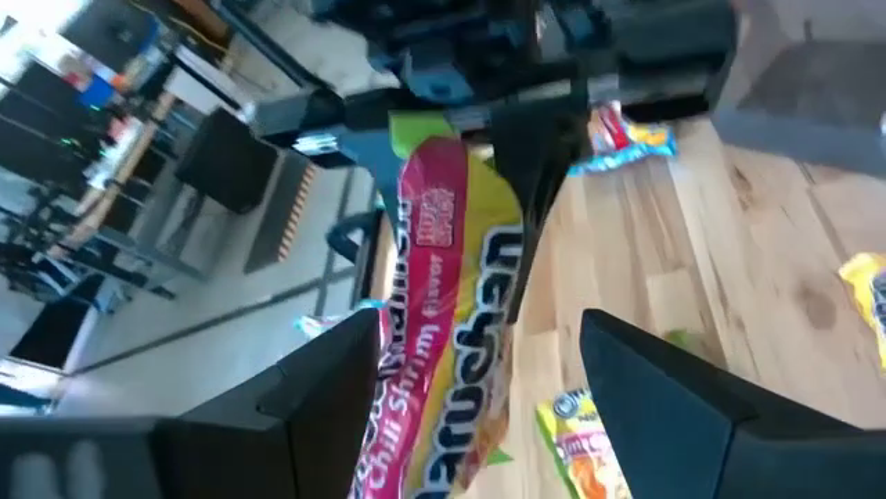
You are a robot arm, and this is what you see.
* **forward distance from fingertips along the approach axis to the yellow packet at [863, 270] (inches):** 6.9
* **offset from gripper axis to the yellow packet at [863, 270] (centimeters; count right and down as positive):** [+26.3, +5.5]
